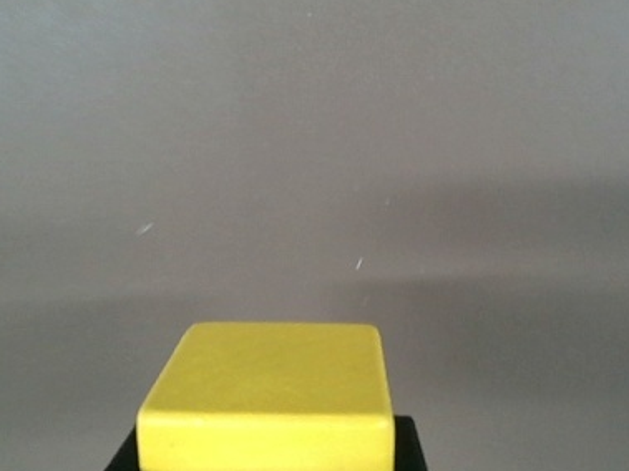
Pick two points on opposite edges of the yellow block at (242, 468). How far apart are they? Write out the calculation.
True size ≈ 4.9 cm
Opposite edges: (141, 468), (392, 468)
Apparent size = 392 − 141 = 251 px
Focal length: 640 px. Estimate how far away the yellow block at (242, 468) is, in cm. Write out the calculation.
Depth = focal length × true size / apparent size = 640 × 4.9 / 251 = 12.5 cm
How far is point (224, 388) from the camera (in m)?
0.134
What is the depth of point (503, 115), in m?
0.278
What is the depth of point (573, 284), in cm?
29.2
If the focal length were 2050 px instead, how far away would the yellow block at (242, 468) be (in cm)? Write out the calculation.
Depth = focal length × true size / apparent size = 2050 × 4.9 / 251 = 40.0 cm
